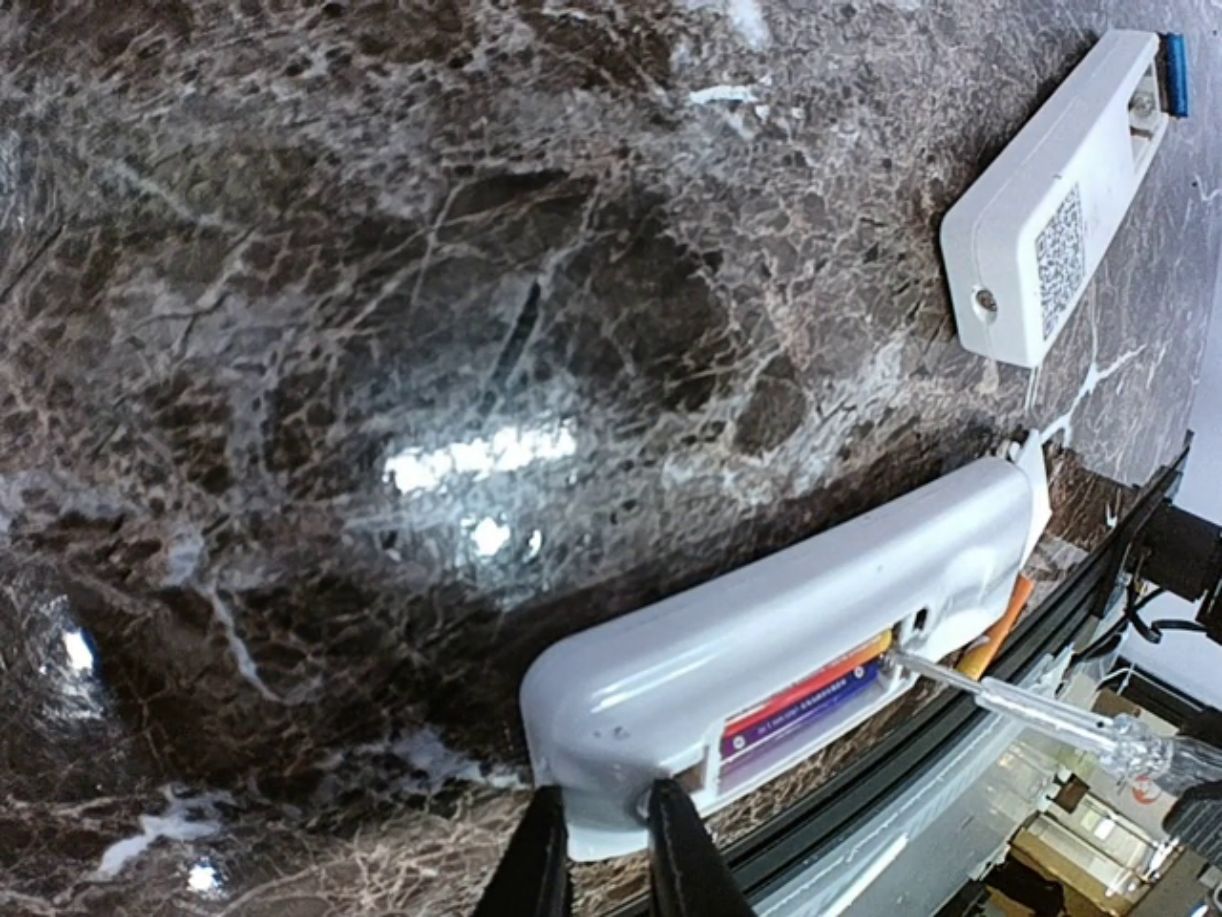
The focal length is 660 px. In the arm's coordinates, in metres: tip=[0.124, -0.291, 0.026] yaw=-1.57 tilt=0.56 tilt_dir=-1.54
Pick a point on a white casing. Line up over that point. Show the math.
White casing: pixel (1066, 176)
Going straight down, the gripper lands at: (555, 741)
Offset right in the picture ≈ 0.113 m
Offset up in the picture ≈ 0.098 m
Picture right, in the arm's axes = (cos(yaw), sin(yaw)) = (cos(-1.57), sin(-1.57)) = (0.001, -1.000)
Picture up, in the arm's axes = (-sin(yaw), cos(yaw)) = (1.000, 0.001)
Move = offset right × picture right + offset up × picture up = 0.113 × (0.001, -1.000) + 0.098 × (1.000, 0.001) = (0.098, -0.113) m
Target = tip + move = (0.124, -0.291) + (0.098, -0.113) = (0.222, -0.404) m
Distance to move = √(0.098² + (-0.113)²) = 0.150 m
Lined up before moving (within 0.02 m)? 0.150 ≥ 0.02, so no
